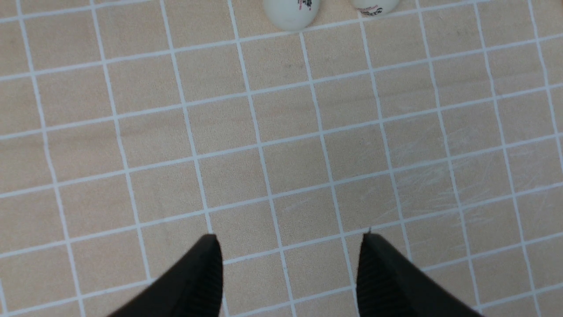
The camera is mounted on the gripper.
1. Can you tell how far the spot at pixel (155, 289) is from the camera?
8.4cm
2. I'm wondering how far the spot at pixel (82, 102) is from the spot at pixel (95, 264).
11.4cm
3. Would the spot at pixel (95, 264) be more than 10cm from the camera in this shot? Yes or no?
yes
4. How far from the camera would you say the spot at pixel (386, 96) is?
30.8cm
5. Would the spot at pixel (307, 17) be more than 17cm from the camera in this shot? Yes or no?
yes
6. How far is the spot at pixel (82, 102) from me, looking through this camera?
28.0cm
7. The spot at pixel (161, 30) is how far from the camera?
28.8cm
